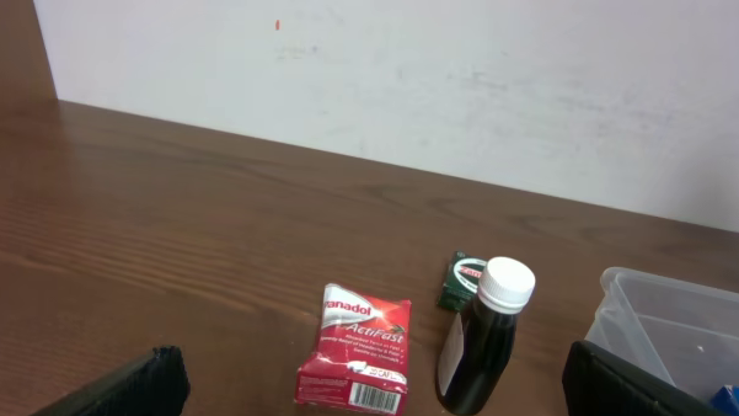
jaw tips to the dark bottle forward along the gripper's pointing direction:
11.3 cm
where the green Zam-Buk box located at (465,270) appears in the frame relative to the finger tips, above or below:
above
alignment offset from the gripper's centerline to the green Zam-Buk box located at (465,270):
9.2 cm right; 13.1 cm down
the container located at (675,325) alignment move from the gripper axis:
22.4 cm right; 12.0 cm down
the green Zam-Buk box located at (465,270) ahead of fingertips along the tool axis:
24.4 cm
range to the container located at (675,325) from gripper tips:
29.7 cm
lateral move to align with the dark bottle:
6.8 cm right
